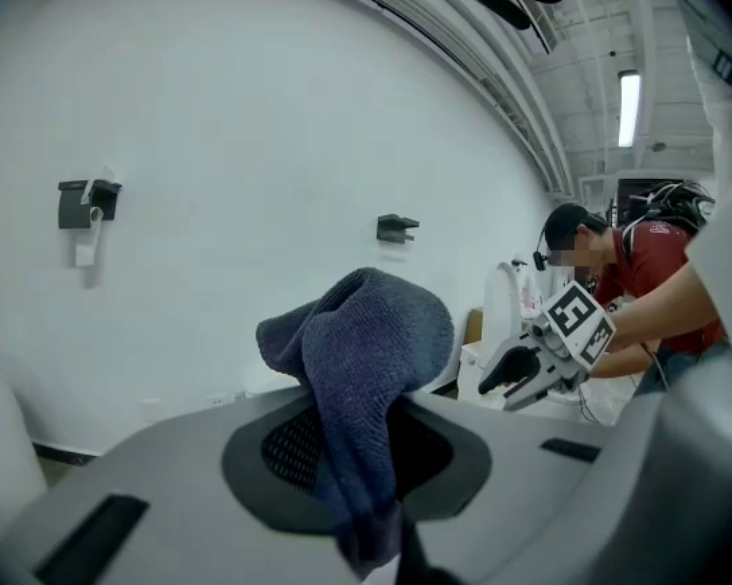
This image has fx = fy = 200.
Operator: What's the distance from my viewpoint to the cloth @ (363, 348)? A rough figure will do. Write numbers in words.
Robot: Eight centimetres.
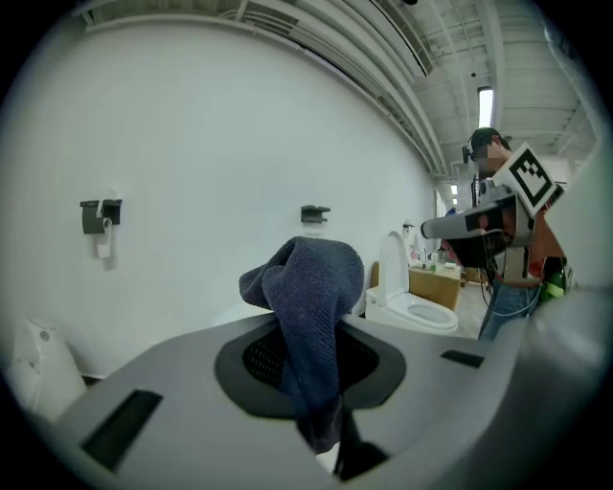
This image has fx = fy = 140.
Operator: What's the distance from my viewpoint to the white wall @ (211, 144)? A rough figure will do. Write numbers in words.
Robot: Fifty-four centimetres.
